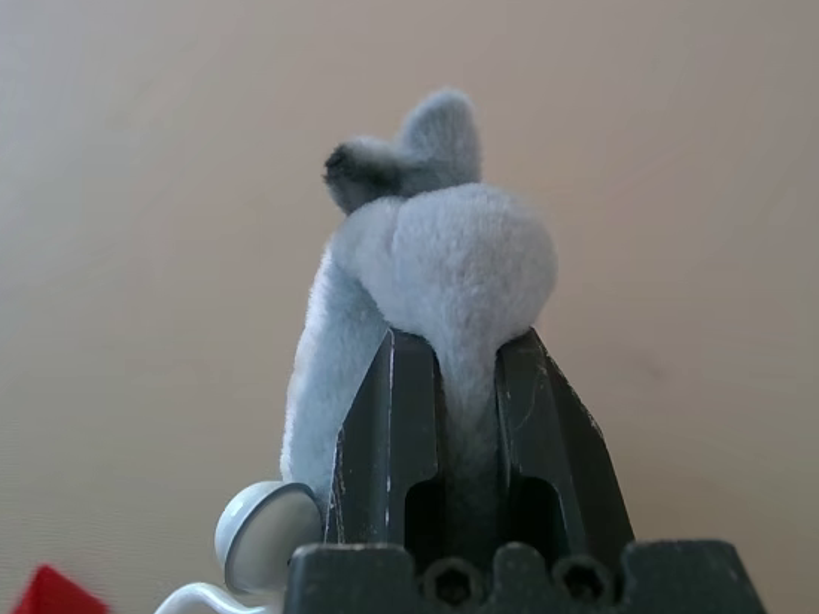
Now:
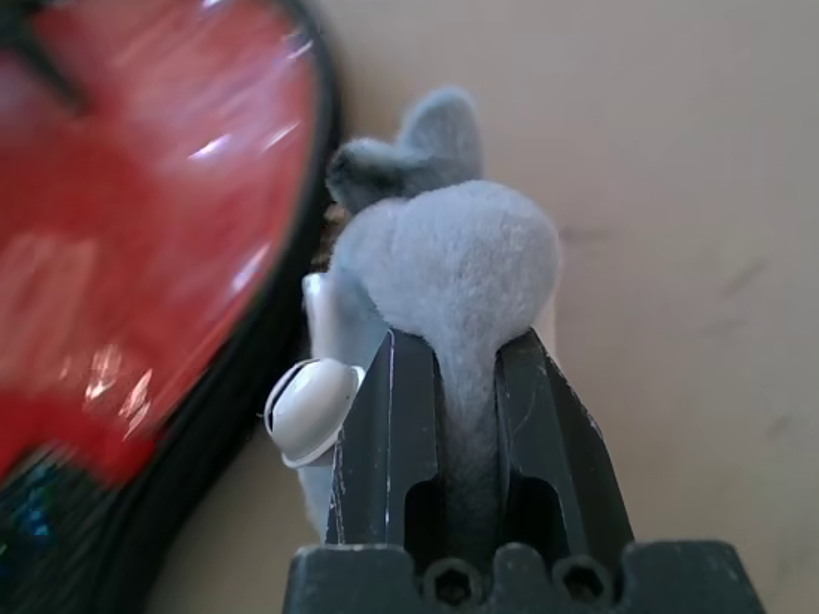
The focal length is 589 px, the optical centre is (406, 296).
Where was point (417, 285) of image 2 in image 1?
moved
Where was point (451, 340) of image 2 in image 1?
moved
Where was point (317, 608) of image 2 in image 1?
on the gripper
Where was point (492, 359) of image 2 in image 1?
moved
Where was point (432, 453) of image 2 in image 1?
on the gripper
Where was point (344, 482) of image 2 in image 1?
on the gripper
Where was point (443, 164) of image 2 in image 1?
moved
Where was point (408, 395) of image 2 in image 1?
on the gripper
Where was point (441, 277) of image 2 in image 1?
moved
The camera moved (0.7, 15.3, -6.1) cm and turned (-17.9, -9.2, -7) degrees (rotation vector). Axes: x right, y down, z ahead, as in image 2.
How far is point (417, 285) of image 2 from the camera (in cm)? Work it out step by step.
In image 1: it moved, so can't triangulate
Estimated depth: about 10.0 cm
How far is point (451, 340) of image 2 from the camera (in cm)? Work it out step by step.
In image 1: it moved, so can't triangulate
Estimated depth: about 9.4 cm
